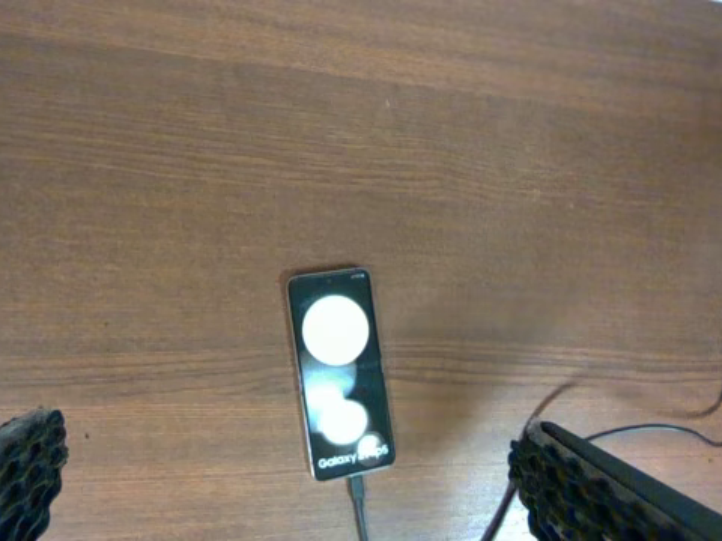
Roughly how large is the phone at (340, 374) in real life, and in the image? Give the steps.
Physical size: about 16.4 cm
Edge pixels: (326, 272), (354, 473)
Apparent size = sqrt((354 - 326)^2 + (473 - 272)^2) = 203 px
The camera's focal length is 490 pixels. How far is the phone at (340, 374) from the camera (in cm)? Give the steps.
Distance from the camera = focal length * physical size / apparent size = 490 * 16.4 / 203 = 39.6 cm
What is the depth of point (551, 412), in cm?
44.7
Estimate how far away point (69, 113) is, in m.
0.375
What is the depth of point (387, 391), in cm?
41.2
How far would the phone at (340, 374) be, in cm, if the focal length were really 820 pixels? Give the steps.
Distance from the camera = focal length * physical size / apparent size = 820 * 16.4 / 203 = 66.2 cm
